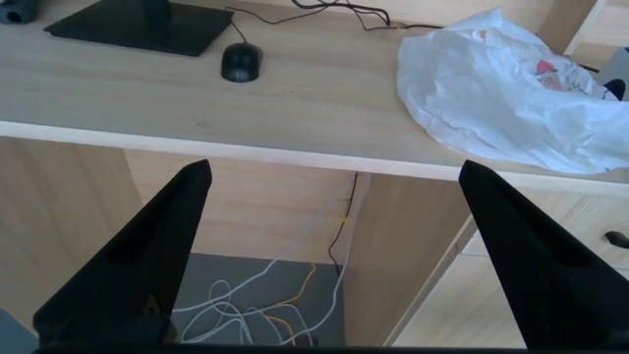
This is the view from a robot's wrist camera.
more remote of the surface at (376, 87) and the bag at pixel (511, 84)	surface at (376, 87)
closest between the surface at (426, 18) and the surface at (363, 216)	surface at (426, 18)
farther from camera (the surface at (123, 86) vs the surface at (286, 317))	surface at (286, 317)
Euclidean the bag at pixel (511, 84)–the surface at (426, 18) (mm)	499
